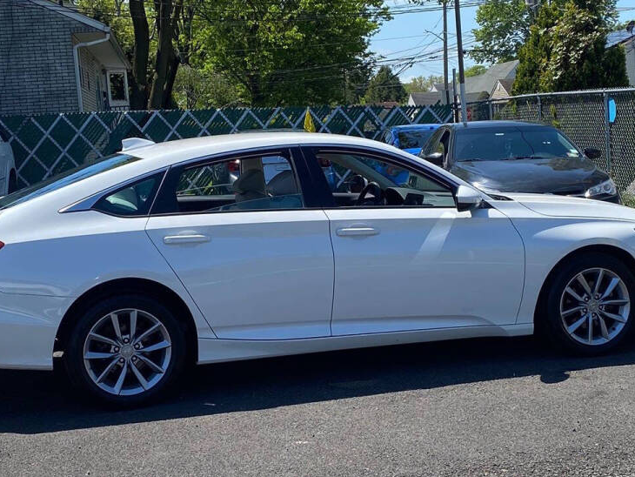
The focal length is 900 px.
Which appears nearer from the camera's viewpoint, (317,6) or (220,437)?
(220,437)

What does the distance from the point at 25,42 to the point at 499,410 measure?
18.1 metres

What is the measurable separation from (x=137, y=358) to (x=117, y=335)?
0.59 ft

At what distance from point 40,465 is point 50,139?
15718mm

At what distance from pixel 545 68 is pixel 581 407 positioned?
22.6 m

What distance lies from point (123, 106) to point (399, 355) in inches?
1342

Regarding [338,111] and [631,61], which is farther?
[631,61]

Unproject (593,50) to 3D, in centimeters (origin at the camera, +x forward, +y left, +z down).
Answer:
(2441, -750, -509)

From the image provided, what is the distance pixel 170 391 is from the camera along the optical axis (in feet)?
18.4

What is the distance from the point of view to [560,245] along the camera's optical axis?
595 centimetres

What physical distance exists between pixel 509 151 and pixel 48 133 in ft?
37.1

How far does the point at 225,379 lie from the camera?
19.6ft

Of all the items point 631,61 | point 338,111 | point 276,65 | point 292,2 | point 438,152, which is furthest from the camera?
point 631,61

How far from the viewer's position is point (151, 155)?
18.7 feet

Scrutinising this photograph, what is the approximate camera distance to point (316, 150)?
581 centimetres

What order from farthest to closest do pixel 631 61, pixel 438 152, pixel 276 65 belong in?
pixel 631 61
pixel 276 65
pixel 438 152

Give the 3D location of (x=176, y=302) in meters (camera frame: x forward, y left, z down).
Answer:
(5.41, 0.86, 0.39)

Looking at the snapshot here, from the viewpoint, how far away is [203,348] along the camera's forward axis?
5.44 m

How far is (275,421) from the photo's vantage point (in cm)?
508

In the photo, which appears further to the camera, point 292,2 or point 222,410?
point 292,2

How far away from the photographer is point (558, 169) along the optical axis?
10747 millimetres

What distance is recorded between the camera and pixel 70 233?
205 inches

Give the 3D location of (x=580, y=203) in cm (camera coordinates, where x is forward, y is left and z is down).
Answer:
(635, -186, -25)
